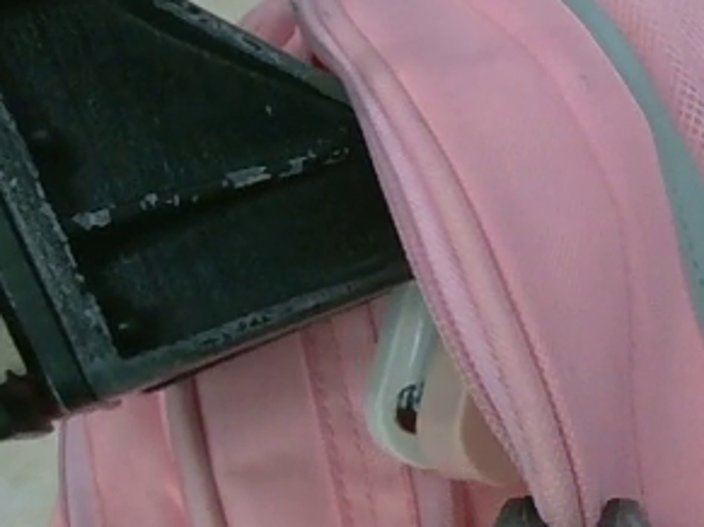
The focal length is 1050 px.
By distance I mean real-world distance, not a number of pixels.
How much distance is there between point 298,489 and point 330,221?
0.074 metres

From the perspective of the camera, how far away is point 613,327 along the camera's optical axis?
6.21 inches

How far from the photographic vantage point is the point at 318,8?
0.198 meters

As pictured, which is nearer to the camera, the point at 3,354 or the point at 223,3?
the point at 3,354

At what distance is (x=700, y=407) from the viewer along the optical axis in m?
0.166

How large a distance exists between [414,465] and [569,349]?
7.2 cm

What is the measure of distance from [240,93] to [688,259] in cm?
8.1

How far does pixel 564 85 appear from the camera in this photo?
184 mm

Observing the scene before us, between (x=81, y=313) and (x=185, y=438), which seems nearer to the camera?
(x=81, y=313)

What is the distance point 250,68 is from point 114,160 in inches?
1.04

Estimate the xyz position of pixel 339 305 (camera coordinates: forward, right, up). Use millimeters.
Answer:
(178, -1, -7)

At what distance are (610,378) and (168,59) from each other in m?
0.086

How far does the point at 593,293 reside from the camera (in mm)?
157

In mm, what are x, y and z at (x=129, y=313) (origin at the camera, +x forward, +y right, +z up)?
(169, -32, -8)

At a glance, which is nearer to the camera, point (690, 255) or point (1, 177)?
point (1, 177)

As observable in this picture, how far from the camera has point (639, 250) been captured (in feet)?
0.570

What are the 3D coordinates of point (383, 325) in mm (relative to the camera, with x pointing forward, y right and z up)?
(220, 7, -13)

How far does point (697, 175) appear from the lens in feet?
0.684

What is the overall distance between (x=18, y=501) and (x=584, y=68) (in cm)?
26.6

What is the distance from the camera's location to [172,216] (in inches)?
6.84

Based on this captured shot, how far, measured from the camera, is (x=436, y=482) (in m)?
0.210

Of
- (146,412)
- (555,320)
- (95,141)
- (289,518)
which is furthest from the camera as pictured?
(146,412)

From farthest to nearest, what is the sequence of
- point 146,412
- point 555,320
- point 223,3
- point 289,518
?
point 223,3 → point 146,412 → point 289,518 → point 555,320
